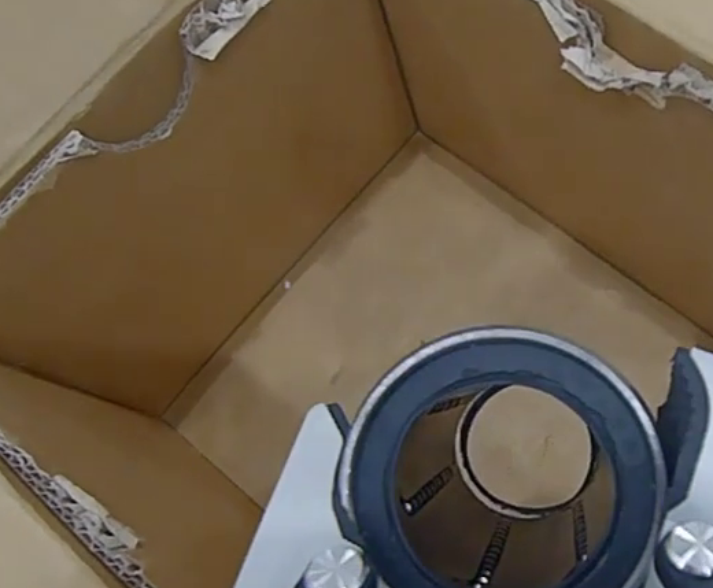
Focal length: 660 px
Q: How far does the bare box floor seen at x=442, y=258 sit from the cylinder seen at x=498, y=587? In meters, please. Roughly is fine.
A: Looks like 0.29 m.
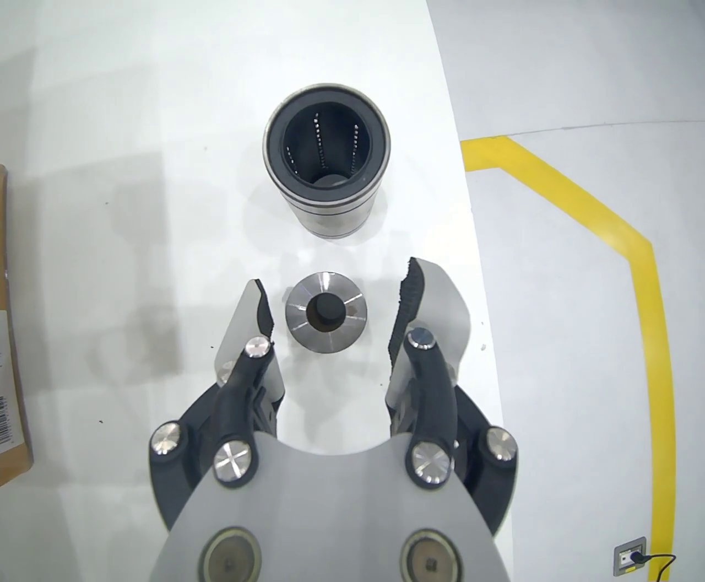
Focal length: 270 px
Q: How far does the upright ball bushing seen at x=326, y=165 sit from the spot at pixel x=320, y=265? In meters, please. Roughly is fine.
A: Looks like 0.06 m.
